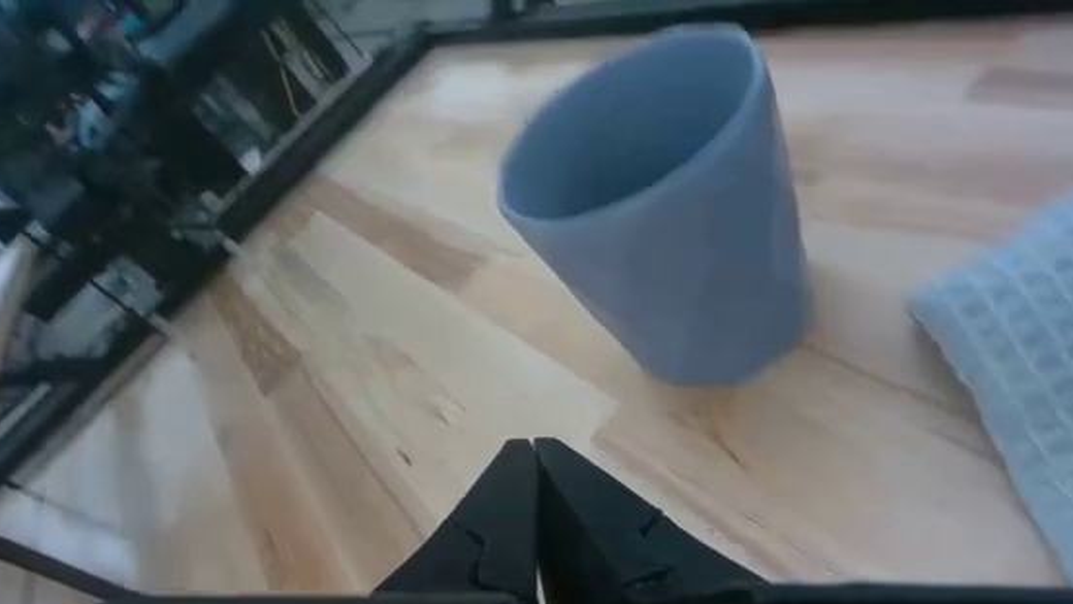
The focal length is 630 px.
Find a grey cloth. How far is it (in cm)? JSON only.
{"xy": [1009, 333], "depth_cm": 16.5}
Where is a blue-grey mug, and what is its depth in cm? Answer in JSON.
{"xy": [670, 195], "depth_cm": 16.6}
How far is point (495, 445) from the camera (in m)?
0.28
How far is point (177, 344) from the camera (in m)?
0.59
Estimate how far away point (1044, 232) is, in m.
0.17
